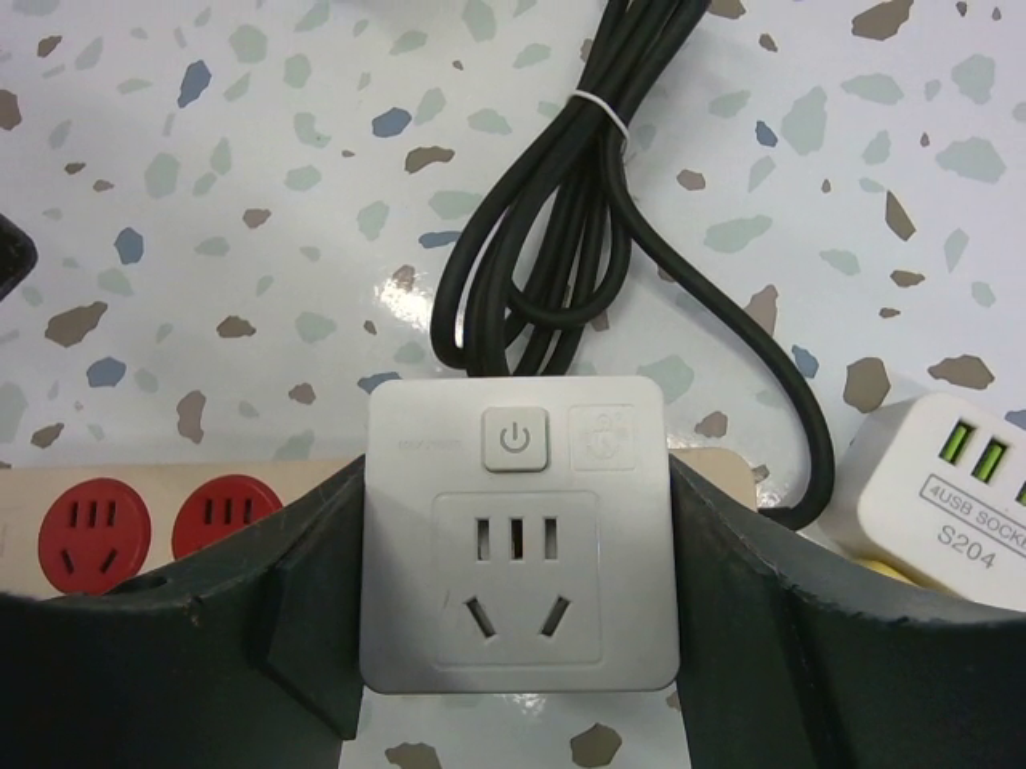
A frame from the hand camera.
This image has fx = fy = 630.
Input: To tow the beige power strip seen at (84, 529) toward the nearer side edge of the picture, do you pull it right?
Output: No.
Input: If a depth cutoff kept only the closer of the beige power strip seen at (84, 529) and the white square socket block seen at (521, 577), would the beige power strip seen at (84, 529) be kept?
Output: No.
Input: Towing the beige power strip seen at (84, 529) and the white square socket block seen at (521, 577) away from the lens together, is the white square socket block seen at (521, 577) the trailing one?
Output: Yes.
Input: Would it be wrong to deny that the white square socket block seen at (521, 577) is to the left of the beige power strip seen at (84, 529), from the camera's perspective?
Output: No.
